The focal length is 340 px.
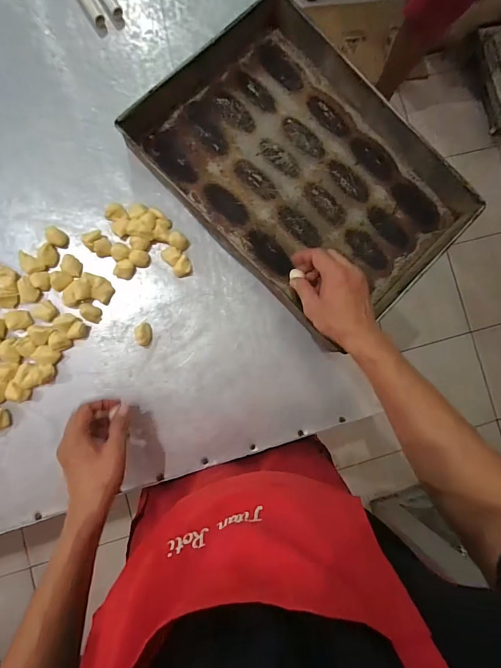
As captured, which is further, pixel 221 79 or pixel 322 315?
pixel 221 79

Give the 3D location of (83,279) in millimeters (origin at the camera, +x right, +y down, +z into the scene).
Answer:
(-259, -85, 517)

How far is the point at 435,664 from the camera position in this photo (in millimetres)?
181

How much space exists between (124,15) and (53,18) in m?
0.119

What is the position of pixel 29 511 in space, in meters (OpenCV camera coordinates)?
(-0.346, 0.277, 0.528)

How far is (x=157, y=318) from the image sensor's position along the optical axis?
1.827 ft

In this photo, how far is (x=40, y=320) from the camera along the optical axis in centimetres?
51.9

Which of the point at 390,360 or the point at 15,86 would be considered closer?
the point at 390,360

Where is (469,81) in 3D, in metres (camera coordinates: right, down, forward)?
(0.996, -1.149, 1.568)

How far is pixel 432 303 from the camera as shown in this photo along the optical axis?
1422mm

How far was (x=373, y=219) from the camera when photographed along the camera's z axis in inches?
23.99

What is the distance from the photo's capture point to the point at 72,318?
525 millimetres

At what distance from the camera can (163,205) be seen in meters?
0.581

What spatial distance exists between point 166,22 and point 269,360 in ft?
2.037

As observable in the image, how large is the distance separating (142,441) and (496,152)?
1.913 m

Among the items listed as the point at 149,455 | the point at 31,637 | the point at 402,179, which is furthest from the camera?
the point at 402,179

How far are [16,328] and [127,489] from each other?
30.5 centimetres

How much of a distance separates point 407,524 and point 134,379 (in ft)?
4.475

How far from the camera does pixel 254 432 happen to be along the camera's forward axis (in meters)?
0.567

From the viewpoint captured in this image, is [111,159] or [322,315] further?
[111,159]

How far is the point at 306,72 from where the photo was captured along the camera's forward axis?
601 millimetres

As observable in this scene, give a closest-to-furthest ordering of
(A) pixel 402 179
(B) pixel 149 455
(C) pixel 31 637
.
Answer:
(C) pixel 31 637 < (B) pixel 149 455 < (A) pixel 402 179

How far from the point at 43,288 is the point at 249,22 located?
58.0 cm
